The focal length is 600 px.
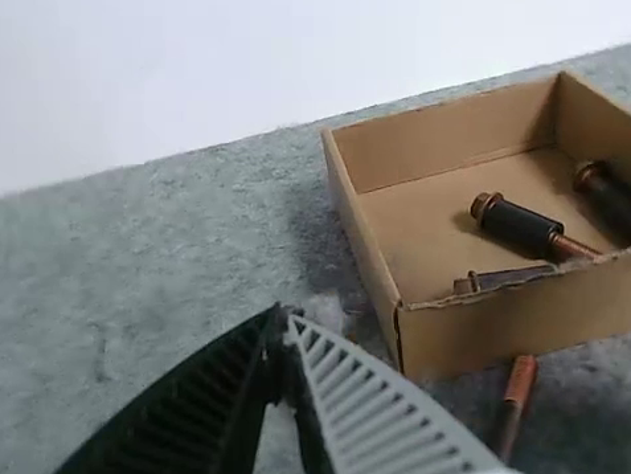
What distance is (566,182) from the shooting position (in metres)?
0.341

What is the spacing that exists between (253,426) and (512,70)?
436mm

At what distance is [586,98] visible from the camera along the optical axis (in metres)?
0.327

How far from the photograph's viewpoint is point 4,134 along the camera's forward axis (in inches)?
17.39

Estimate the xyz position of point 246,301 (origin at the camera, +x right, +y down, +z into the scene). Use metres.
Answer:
(-0.036, 0.034, 0.315)

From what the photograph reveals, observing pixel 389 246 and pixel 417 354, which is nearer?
pixel 417 354

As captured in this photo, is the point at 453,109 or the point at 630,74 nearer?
the point at 453,109

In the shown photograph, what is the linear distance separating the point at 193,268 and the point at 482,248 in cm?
16.2

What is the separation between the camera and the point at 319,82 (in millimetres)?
456

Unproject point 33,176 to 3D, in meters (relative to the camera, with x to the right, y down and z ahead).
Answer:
(-0.219, -0.047, 0.465)

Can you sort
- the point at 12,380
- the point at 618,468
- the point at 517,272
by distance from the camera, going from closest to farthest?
the point at 618,468 → the point at 517,272 → the point at 12,380

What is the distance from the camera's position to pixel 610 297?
237 millimetres

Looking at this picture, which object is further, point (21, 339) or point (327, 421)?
point (21, 339)

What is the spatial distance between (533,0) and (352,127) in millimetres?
206

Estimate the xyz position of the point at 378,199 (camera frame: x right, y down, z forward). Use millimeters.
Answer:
(39, -23, 362)

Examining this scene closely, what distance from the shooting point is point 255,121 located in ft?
1.526

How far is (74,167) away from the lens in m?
0.465

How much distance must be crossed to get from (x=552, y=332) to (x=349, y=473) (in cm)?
18.5

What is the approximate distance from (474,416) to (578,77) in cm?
20.6

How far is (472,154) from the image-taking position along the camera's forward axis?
14.46 inches

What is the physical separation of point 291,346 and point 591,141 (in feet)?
0.903

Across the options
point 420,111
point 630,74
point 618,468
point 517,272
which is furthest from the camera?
point 630,74

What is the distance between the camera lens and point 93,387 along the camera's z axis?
0.286m
